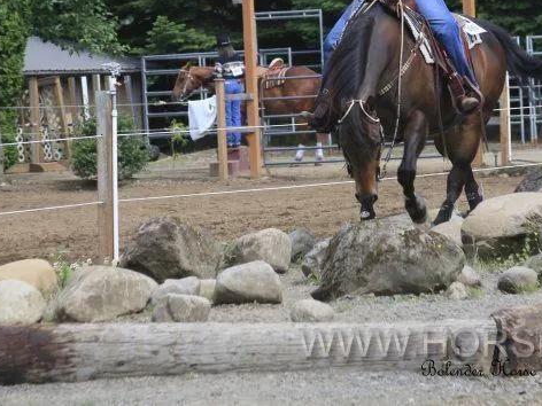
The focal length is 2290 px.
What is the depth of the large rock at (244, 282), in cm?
1339.1
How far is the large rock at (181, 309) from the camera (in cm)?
1168.0
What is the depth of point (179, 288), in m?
13.426
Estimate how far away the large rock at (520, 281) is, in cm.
1332.8
